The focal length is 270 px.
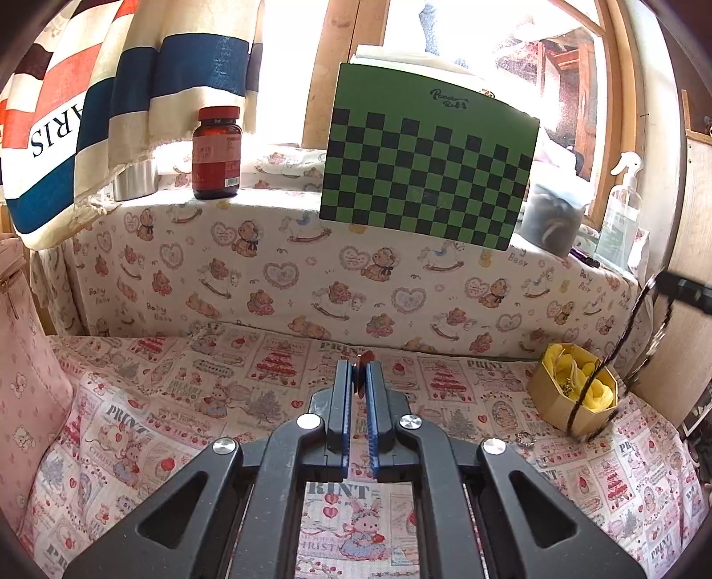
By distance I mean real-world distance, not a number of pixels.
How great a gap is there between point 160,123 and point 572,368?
51.7 cm

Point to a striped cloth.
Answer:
(89, 89)

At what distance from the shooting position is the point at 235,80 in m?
0.197

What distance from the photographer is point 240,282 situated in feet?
0.886

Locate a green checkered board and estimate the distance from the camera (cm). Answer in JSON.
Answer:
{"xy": [427, 165], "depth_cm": 18.8}

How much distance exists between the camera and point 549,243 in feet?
0.882

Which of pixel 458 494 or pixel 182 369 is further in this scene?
pixel 182 369

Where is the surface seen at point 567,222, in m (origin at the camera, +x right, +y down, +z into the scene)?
(0.258, -0.091, 0.249)

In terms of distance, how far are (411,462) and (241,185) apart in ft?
1.151

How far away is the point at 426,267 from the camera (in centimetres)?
26.0

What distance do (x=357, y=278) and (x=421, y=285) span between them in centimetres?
6.5

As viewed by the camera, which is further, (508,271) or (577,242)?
(577,242)

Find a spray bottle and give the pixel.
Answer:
(621,218)

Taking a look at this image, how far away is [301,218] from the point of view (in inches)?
9.33

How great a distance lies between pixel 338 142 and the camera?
181 mm

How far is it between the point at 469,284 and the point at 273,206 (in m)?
0.210

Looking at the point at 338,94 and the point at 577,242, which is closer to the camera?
the point at 338,94

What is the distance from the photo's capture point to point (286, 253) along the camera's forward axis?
0.827 ft

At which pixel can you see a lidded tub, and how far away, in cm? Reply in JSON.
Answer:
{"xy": [552, 218], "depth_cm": 25.5}

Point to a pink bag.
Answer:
(22,356)

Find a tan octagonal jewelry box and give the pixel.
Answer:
(574, 397)

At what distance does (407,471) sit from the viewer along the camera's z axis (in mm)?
63

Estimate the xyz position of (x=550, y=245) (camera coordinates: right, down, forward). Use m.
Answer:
(0.241, -0.064, 0.269)
